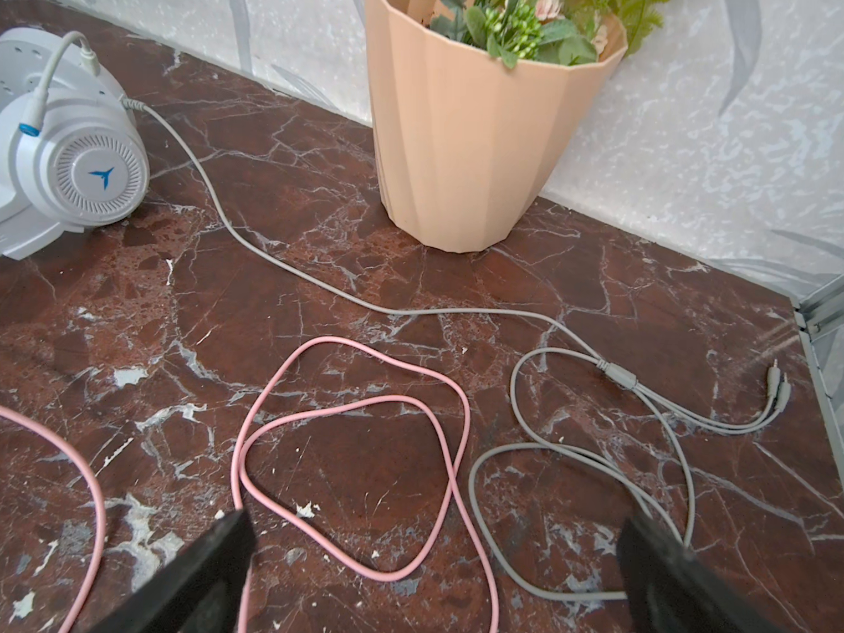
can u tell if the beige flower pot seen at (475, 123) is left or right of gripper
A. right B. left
A
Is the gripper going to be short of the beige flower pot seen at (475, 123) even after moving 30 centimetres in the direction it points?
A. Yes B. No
B
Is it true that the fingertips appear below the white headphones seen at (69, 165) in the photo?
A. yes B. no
A
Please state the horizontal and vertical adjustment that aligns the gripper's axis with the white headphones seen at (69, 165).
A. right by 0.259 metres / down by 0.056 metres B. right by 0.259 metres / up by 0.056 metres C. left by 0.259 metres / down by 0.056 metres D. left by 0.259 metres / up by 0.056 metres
D
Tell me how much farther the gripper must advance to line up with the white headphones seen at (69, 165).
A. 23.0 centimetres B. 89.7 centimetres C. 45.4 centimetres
A
